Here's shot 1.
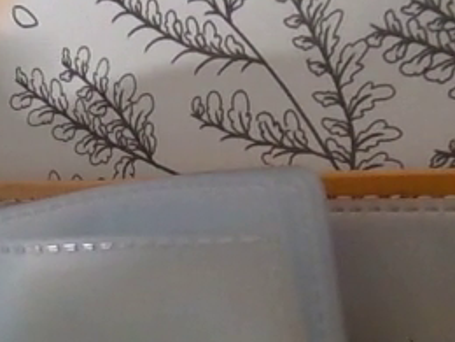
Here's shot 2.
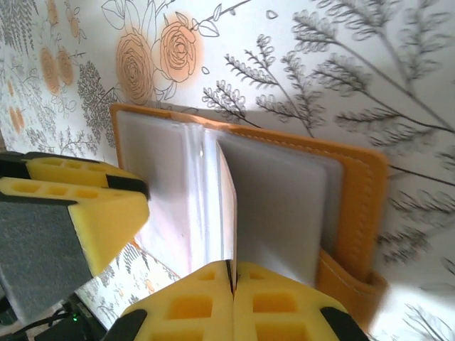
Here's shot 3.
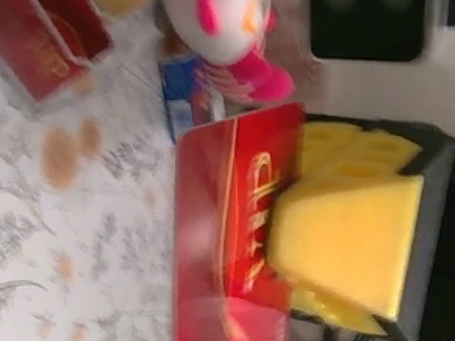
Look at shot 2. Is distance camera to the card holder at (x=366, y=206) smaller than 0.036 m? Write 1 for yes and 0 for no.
0
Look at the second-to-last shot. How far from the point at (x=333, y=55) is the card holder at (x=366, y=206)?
Roughly 0.047 m.
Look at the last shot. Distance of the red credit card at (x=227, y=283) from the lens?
Roughly 0.119 m.
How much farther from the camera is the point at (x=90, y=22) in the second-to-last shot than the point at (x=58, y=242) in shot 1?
0.090 m.
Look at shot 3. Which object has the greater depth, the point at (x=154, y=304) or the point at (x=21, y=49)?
The point at (x=154, y=304).
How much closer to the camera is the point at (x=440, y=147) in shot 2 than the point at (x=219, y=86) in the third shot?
0.520 m.
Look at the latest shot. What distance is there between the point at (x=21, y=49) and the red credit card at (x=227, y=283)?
Roughly 0.232 m.
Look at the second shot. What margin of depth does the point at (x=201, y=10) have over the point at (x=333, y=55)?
Roughly 0.030 m.
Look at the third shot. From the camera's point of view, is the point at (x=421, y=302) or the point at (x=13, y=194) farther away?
The point at (x=13, y=194).
